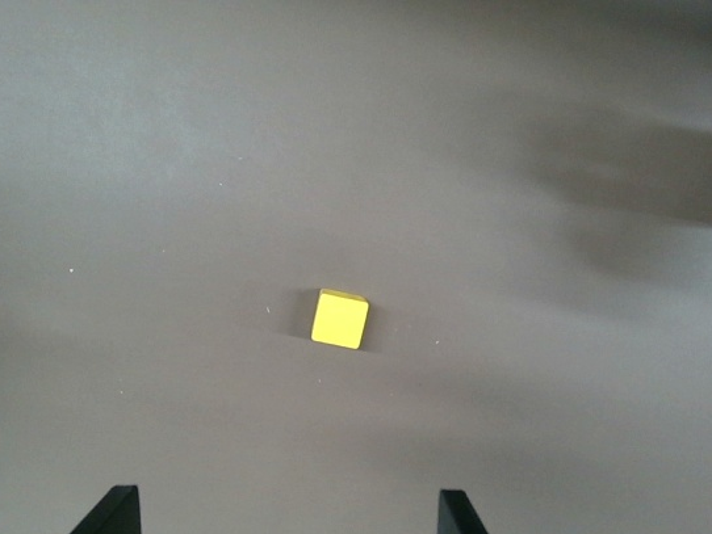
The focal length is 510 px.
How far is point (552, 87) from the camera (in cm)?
52.2
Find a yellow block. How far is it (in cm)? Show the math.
Position in the image: (340, 311)
Endpoints: (334, 344), (346, 292)
Size in the image = sqrt((346 - 334)^2 + (344 - 292)^2) = 53 px
Real size: about 5.4 cm
Distance = focal length * real size / size in the image = 510 * 5.4 / 53 = 52.0 cm
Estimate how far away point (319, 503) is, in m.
0.61
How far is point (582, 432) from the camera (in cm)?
58.9
